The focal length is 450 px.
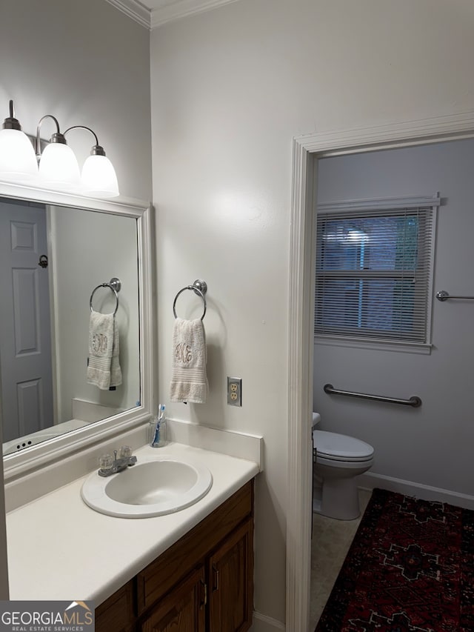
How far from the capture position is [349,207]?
3141 millimetres

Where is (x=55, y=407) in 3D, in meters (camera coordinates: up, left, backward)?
(-0.34, 0.67, -1.66)

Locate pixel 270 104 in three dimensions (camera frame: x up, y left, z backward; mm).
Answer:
(818, -131, -1738)

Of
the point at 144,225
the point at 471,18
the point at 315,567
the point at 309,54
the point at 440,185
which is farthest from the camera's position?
the point at 440,185

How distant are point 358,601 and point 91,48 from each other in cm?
267

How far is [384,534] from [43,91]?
281 centimetres

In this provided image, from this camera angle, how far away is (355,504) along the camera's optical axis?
286 cm

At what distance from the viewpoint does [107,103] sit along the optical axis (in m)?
1.80

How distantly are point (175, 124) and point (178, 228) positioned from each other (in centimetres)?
45

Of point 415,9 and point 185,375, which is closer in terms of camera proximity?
point 415,9

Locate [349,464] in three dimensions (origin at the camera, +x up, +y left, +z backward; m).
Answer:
(-0.91, -0.69, -2.76)

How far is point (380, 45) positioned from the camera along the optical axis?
1513 millimetres

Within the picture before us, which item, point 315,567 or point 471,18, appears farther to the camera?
point 315,567

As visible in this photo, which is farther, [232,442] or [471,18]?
[232,442]

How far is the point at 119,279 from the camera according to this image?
1933 millimetres

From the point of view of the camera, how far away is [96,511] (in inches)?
58.1

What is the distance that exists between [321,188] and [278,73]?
160 centimetres

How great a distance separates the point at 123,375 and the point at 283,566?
105 centimetres

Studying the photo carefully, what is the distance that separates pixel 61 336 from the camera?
1.69 meters

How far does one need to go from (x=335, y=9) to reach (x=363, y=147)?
0.49m

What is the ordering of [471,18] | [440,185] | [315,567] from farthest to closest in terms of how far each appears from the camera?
[440,185] > [315,567] > [471,18]

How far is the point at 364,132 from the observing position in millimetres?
1565

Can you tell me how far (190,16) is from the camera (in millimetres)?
1869
